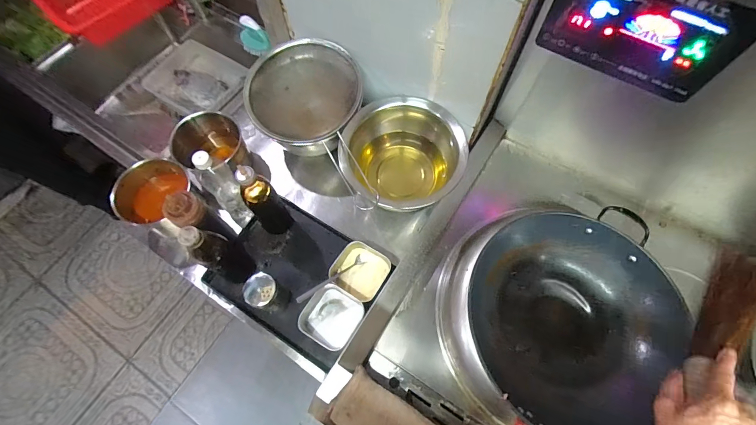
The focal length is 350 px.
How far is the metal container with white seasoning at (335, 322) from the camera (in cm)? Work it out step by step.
Edges: (347, 292), (314, 341)
Physical span across the line of sight: about 12.1 cm
Span in pixels = sqrt((347 - 314)^2 + (341 - 292)^2) = 59 px
Distance = focal length * physical span / span in pixels = 350 * 12.1 / 59 = 71.8 cm
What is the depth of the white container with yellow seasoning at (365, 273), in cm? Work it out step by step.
Edges: (339, 255), (382, 285)
Physical span across the line of sight: about 11.5 cm
Span in pixels = sqrt((382 - 339)^2 + (285 - 255)^2) = 52 px
Distance = focal length * physical span / span in pixels = 350 * 11.5 / 52 = 77.4 cm
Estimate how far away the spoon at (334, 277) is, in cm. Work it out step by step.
Edges: (298, 302), (361, 259)
Physical span across the line of sight: about 16.0 cm
Span in pixels = sqrt((361 - 298)^2 + (302 - 259)^2) = 76 px
Distance = focal length * physical span / span in pixels = 350 * 16.0 / 76 = 73.7 cm
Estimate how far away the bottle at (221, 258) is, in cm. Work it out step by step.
Edges: (178, 233), (255, 272)
Physical span across the line of sight: about 16.4 cm
Span in pixels = sqrt((255 - 178)^2 + (272 - 233)^2) = 86 px
Distance = focal length * physical span / span in pixels = 350 * 16.4 / 86 = 66.7 cm
